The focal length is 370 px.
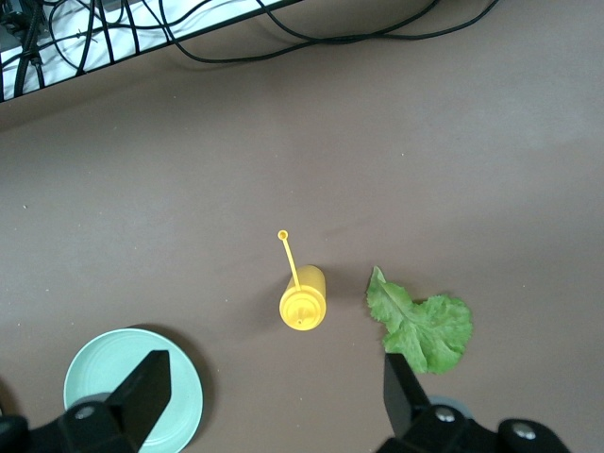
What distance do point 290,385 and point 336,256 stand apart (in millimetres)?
197

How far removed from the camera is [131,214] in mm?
520

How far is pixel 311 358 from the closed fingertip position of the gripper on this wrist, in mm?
373

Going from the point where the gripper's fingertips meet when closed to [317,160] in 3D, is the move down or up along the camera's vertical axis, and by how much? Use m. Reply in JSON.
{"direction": "up", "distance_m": 0.152}

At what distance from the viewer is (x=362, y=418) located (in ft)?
1.69

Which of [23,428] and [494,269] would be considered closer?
[23,428]

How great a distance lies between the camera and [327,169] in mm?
501

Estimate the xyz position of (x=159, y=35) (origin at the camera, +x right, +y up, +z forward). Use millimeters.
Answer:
(-202, 270, 507)

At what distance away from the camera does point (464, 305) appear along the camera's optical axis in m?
0.50

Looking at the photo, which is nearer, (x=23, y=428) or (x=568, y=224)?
(x=23, y=428)

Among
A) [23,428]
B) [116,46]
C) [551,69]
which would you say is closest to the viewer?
[23,428]

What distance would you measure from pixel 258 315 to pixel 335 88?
333 mm

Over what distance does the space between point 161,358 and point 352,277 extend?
384 mm

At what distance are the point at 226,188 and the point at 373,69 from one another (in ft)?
0.84

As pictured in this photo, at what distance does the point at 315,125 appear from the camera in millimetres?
499

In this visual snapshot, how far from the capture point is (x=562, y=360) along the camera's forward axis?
49.5 cm

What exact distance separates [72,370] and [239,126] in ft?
1.36

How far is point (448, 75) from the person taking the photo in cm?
48.6

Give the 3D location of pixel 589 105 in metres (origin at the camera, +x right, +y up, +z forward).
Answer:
(0.376, 0.162, 0.478)

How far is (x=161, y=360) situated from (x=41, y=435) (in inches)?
1.69

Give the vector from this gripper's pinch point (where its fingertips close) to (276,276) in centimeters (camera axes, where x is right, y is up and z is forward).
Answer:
(-2.9, -0.7, 34.8)

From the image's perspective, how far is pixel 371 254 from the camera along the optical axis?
504 mm

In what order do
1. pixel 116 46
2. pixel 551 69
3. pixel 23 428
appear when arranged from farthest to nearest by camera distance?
pixel 116 46 → pixel 551 69 → pixel 23 428

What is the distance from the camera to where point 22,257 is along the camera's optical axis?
0.53 meters

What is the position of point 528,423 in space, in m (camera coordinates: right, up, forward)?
(0.060, -0.053, 0.097)

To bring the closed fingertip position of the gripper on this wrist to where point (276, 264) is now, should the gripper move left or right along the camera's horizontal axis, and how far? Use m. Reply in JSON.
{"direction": "left", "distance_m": 0.029}
